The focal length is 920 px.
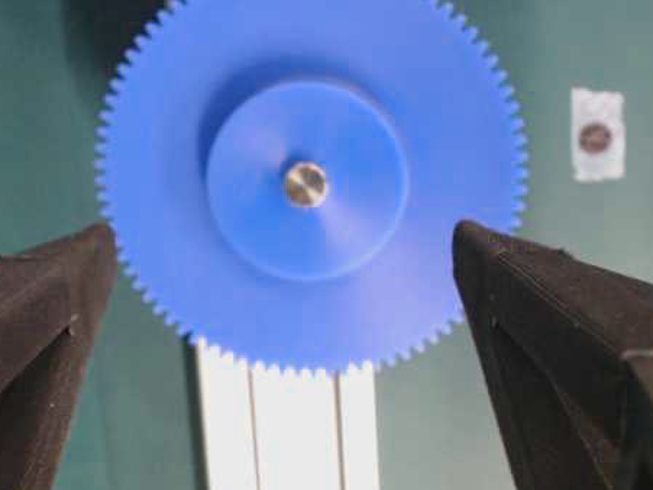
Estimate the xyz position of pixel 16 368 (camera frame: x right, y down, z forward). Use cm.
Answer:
(-4.1, 1.7, 12.3)

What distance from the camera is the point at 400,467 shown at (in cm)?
35.7

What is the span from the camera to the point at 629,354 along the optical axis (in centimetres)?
9.7

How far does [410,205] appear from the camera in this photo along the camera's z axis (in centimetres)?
25.8

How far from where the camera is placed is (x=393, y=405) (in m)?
0.35

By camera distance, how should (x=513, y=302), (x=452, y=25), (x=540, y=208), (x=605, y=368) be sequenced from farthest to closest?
(x=540, y=208) → (x=452, y=25) → (x=513, y=302) → (x=605, y=368)

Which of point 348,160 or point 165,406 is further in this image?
point 165,406

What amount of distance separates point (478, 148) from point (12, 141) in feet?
0.58

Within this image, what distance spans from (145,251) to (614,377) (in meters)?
0.19

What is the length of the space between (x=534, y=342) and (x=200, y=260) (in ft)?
0.52

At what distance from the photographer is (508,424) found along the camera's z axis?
13.6cm

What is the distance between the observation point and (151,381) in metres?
0.35

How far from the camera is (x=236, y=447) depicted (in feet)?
1.15

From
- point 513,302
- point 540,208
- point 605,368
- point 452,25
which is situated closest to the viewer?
point 605,368

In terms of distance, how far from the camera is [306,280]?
0.26 m

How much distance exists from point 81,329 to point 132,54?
4.87 inches

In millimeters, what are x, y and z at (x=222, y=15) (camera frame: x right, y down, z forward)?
(-28, -62, 248)

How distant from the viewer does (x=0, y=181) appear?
1.112 ft

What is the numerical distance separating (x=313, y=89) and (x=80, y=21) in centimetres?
12.2

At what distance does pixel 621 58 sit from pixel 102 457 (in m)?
0.24

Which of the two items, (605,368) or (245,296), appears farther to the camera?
(245,296)

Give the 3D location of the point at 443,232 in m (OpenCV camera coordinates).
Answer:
(0.033, -0.003, 0.261)
